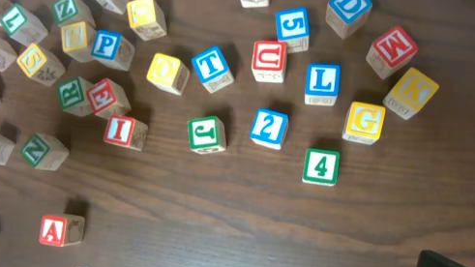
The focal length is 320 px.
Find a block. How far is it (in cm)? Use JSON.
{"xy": [415, 89], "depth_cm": 27.7}
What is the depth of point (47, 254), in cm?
35.9
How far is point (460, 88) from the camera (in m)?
0.299
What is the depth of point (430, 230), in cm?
29.3
